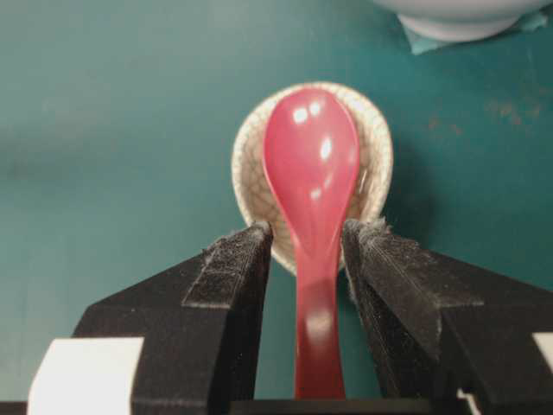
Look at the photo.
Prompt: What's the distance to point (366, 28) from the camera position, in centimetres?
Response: 29.1 centimetres

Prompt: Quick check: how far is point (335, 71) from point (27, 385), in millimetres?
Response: 195 millimetres

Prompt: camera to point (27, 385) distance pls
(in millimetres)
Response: 212 millimetres

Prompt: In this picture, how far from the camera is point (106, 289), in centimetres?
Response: 23.0 centimetres

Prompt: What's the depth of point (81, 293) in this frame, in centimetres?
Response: 23.1 centimetres

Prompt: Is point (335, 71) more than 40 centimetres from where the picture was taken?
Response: no

